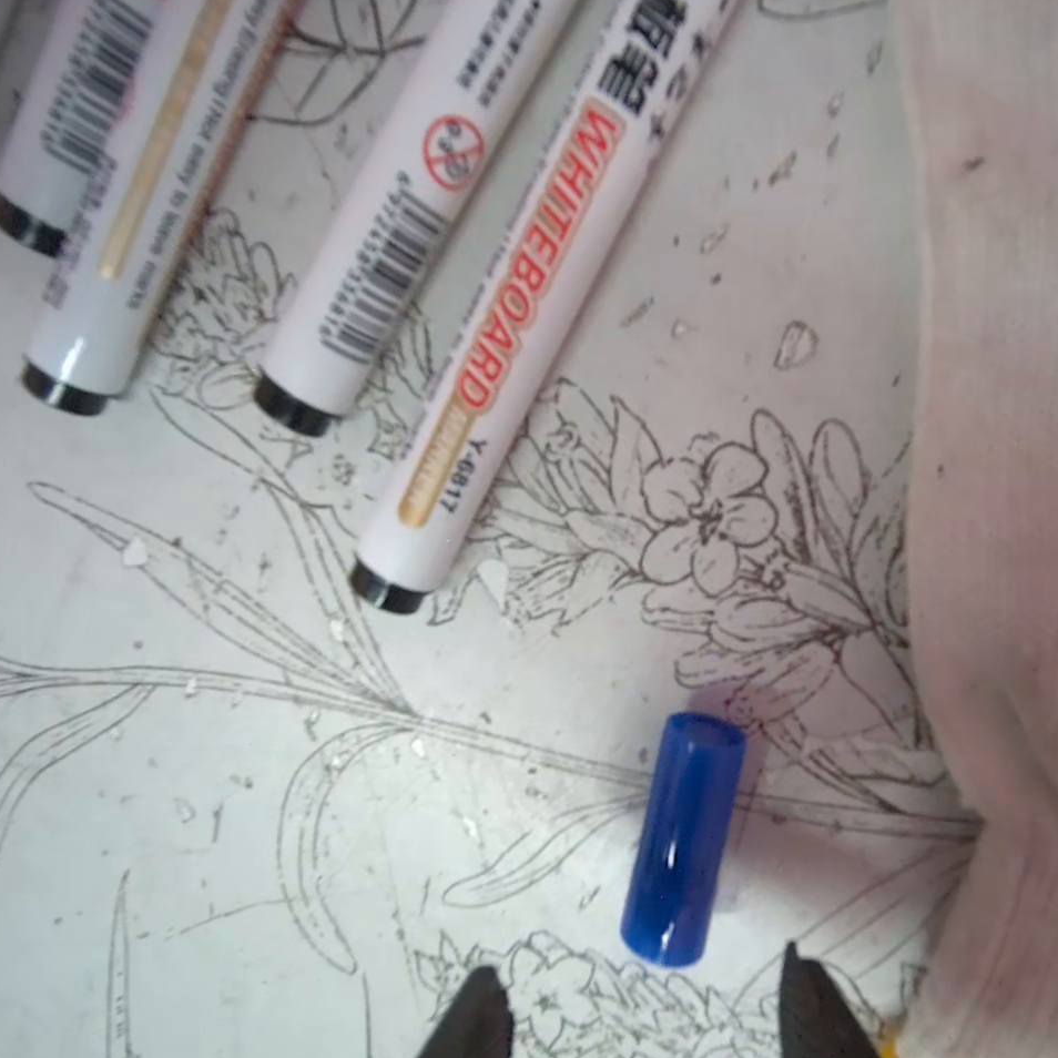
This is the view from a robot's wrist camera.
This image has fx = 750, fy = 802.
[INFO] the blue pen cap @ x=700, y=745 width (real): 0.012 m.
[INFO] the blue pen cap @ x=700, y=745 actual length: 0.036 m.
[INFO] the black cap @ x=301, y=417 camera distance: 0.113 m.
